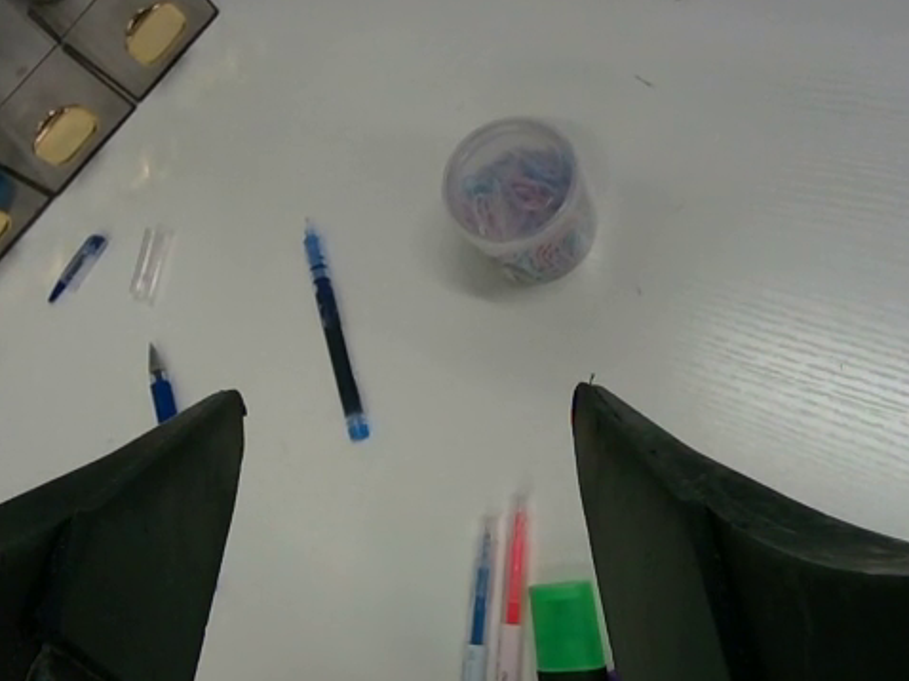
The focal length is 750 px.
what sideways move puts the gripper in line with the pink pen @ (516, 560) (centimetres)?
right: 4.0
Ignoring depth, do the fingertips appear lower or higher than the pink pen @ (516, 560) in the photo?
higher
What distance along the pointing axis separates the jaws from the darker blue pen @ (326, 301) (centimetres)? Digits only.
16.7
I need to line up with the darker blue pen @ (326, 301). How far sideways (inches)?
left: 1.9
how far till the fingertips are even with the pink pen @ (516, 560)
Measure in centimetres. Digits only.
4.1
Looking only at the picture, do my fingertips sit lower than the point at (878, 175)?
yes
